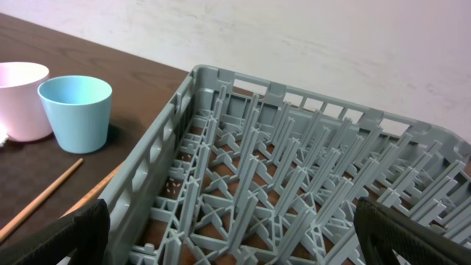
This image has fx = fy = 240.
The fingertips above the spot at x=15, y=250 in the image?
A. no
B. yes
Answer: B
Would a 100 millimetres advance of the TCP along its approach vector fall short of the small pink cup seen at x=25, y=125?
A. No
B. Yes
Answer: B
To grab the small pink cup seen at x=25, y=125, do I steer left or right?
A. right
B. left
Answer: B
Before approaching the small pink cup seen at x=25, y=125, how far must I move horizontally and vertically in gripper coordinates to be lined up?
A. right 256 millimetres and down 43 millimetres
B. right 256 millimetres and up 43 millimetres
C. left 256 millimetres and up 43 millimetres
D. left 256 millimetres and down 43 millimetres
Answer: D
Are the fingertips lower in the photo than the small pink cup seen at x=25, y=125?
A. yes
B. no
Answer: A
